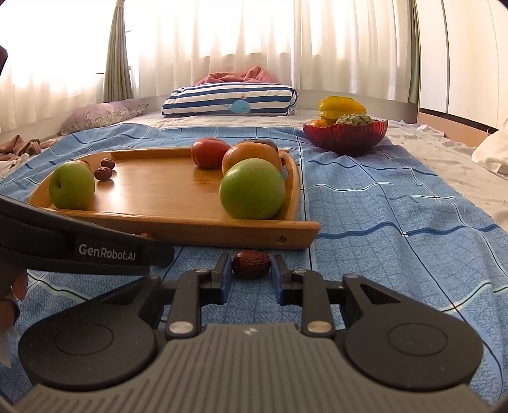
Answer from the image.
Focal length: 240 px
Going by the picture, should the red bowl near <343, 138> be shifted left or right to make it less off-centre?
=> Left.
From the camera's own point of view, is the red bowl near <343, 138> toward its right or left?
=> Right.
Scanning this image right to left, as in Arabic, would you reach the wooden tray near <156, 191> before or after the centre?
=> After.
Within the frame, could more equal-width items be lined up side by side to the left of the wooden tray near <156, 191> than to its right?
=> No.
